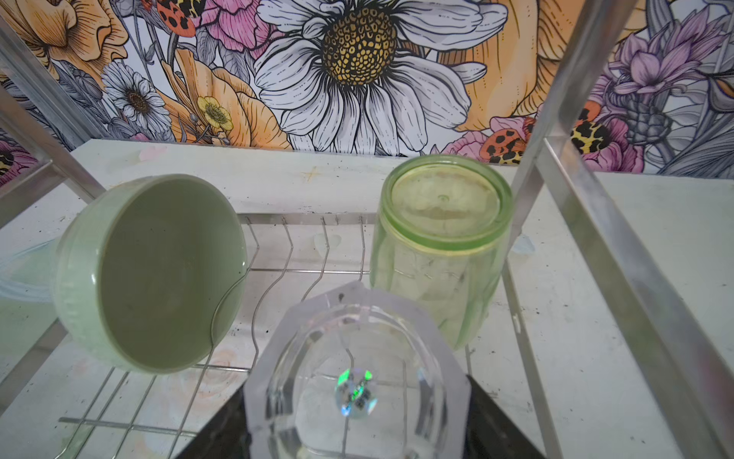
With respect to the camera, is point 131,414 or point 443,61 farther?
point 443,61

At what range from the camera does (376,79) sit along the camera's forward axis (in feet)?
1.158

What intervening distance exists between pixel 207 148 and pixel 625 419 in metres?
0.617

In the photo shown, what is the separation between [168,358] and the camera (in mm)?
157

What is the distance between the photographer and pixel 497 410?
71 mm

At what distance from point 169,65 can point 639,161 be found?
2.327ft

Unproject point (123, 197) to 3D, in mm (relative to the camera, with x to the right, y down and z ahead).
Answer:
(-116, -21, 126)

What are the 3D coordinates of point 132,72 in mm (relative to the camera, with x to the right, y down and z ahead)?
(-395, -278, 447)

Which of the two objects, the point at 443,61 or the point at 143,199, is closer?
the point at 143,199

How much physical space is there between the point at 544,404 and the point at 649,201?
276 mm

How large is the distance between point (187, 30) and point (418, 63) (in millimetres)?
334

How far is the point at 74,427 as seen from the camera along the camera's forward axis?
211 mm

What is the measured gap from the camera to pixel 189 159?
452 mm

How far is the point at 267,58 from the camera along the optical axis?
1.217ft

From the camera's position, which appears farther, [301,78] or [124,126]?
[124,126]

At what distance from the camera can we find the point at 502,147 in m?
0.377

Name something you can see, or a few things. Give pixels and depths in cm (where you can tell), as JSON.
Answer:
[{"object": "tilted pale green bowl", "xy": [151, 274]}, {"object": "upside-down green tumbler", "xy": [440, 238], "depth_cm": 11.0}, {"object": "clear glass", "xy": [358, 377]}]

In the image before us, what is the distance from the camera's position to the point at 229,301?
21.6 cm
